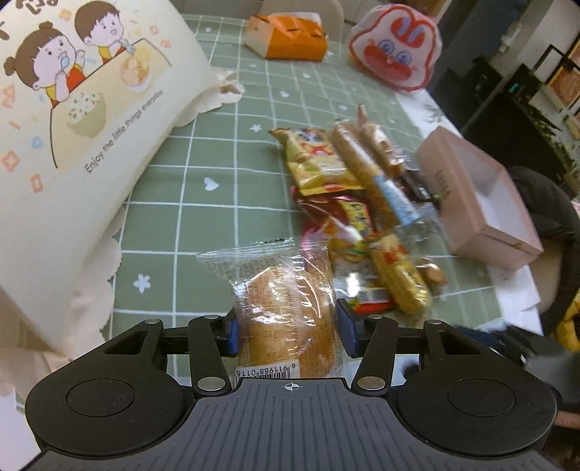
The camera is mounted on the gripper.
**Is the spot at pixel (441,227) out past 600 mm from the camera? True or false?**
False.

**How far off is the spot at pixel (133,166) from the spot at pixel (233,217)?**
I'd say 102 mm.

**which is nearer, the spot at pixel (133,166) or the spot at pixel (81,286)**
The spot at pixel (81,286), it seems.

